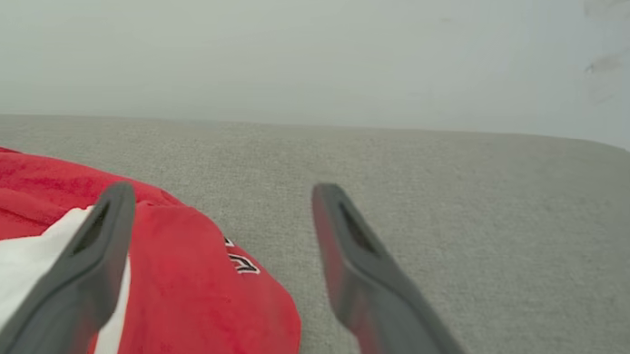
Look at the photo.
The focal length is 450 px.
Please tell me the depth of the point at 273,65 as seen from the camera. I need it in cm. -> 61 cm
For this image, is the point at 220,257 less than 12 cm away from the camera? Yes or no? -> no
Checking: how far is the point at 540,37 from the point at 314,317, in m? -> 0.50 m
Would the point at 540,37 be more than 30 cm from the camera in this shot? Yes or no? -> yes
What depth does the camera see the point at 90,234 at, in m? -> 0.08 m
